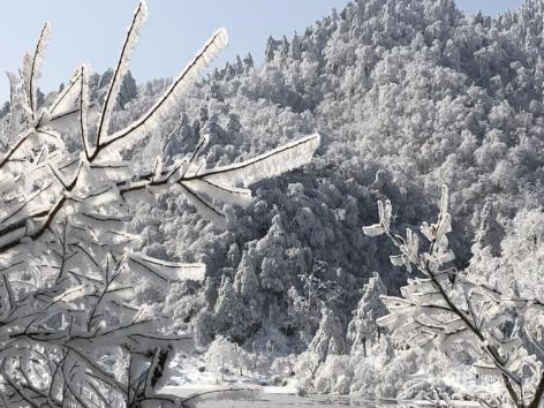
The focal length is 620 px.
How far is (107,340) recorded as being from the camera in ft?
5.64

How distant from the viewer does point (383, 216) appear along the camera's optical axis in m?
2.74

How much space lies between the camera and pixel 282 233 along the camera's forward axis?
79980 millimetres

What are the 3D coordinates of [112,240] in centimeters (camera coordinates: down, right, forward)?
(11, -46, 186)

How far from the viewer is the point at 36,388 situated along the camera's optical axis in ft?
6.38

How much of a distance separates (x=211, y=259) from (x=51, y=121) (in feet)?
251

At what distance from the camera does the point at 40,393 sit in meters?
1.90

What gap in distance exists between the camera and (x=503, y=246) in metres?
65.5

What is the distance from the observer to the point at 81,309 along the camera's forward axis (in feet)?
6.40

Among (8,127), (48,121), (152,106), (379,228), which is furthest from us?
(379,228)

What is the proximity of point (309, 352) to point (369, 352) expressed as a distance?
21.7 feet

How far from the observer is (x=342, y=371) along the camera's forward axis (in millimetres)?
45312

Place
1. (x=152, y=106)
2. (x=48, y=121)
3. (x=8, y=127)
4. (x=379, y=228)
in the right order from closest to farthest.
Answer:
(x=152, y=106)
(x=48, y=121)
(x=8, y=127)
(x=379, y=228)

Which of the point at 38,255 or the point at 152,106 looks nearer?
the point at 152,106

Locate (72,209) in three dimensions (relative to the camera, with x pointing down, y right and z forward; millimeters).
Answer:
(14, -463, 1509)

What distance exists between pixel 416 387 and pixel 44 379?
110ft

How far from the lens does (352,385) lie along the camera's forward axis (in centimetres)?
4323

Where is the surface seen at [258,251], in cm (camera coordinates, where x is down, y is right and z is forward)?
(598, -158, 7753)

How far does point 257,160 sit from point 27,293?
3.17 ft

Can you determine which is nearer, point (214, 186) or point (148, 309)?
point (214, 186)

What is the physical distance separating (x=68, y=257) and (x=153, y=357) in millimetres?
394

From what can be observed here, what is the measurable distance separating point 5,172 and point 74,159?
0.32m

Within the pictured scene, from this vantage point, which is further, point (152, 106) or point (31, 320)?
point (31, 320)
